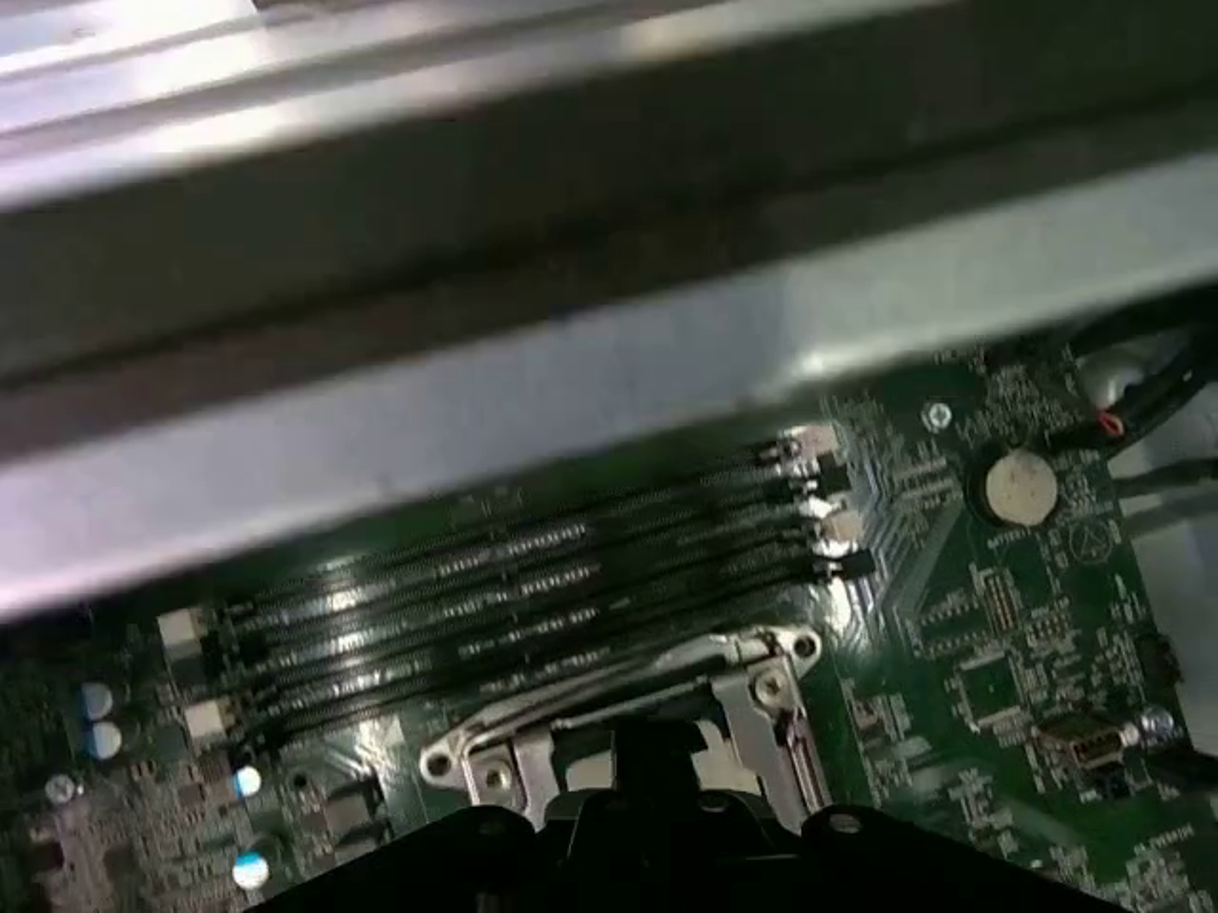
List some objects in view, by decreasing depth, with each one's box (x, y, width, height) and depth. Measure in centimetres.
- black cable: [1068, 285, 150, 73]; 22.2 cm
- black cable: [1113, 458, 105, 40]; 22.1 cm
- black cable: [1045, 331, 173, 127]; 21.2 cm
- metal screw: [921, 401, 32, 33]; 19.7 cm
- metal screw: [1136, 706, 40, 34]; 19.7 cm
- black memory slot: [225, 439, 572, 183]; 18.9 cm
- black memory slot: [249, 510, 533, 179]; 18.5 cm
- metal screw: [754, 670, 32, 36]; 18.5 cm
- black memory slot: [234, 546, 584, 202]; 18.1 cm
- metal screw: [483, 761, 29, 30]; 17.7 cm
- metal screw: [44, 774, 34, 32]; 17.0 cm
- green circuit board: [0, 352, 1218, 561]; 15.9 cm
- metal screw: [828, 812, 34, 23]; 10.4 cm
- silver metal bar: [0, 154, 1218, 466]; 3.6 cm

